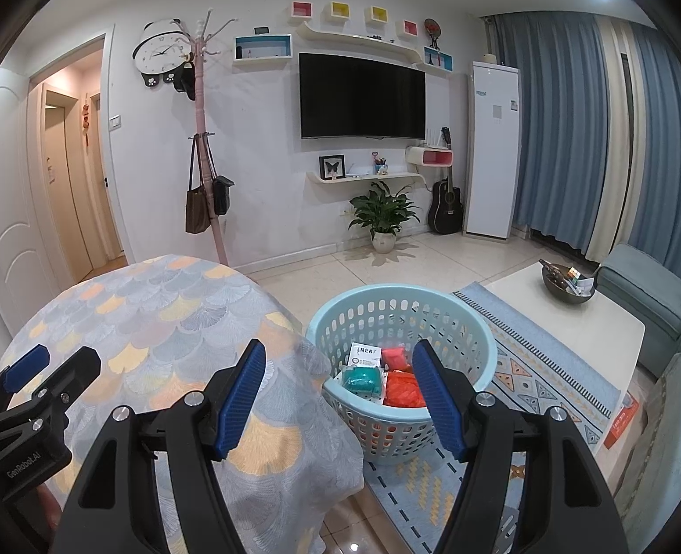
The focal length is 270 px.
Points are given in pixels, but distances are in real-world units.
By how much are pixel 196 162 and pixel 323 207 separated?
0.975 meters

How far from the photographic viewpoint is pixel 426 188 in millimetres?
2294

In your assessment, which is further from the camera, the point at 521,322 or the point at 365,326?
the point at 521,322

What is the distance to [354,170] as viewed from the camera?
6.335ft

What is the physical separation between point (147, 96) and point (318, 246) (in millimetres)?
1679

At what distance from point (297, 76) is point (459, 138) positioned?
5.437 ft

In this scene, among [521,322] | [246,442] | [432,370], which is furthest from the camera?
[521,322]

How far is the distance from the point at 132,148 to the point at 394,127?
1.872 meters

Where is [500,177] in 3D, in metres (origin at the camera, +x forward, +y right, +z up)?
(2.038, 1.454, 0.910)

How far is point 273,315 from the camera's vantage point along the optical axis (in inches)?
10.81

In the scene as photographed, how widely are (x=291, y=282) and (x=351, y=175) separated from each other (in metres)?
0.889

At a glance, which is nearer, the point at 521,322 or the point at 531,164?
the point at 521,322

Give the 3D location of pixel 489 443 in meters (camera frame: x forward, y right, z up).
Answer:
(0.052, 0.038, -0.043)

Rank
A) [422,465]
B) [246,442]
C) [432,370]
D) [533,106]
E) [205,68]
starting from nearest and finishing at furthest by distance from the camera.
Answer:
[432,370], [246,442], [422,465], [205,68], [533,106]

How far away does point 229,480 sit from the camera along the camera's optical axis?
12.6cm

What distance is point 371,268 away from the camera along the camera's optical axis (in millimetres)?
1899

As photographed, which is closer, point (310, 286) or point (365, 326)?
point (365, 326)

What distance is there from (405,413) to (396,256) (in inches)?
73.61

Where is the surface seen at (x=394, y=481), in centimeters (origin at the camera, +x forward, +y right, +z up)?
(36.3, 9.3, -35.2)

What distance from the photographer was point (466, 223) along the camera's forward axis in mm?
2394

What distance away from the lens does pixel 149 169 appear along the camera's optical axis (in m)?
1.284

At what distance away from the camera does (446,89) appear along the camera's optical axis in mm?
1921

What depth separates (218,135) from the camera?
1.410 metres
